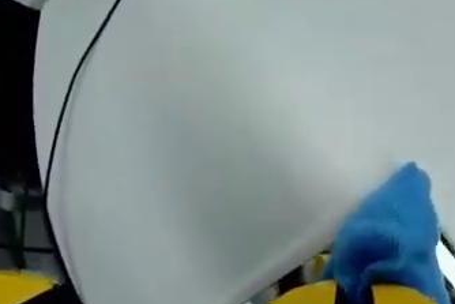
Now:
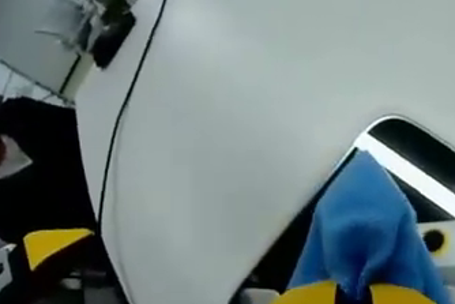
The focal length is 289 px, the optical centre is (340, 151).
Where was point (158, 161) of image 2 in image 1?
[121, 131]
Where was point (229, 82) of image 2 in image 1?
[222, 63]
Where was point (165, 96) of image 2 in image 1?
[141, 49]
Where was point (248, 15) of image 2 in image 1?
out of view
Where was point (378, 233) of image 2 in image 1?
moved
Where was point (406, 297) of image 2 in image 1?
on the gripper
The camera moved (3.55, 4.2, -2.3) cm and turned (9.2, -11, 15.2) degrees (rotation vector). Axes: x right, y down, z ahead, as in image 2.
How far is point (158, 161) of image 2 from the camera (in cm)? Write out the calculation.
Same point in image 1: (121, 131)
Lens distortion: too large to triangulate
Depth by eye ≈ 20.6 cm
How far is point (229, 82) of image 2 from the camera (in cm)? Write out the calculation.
Same point in image 1: (222, 63)
Lens distortion: too large to triangulate
Depth by eye ≈ 20.3 cm
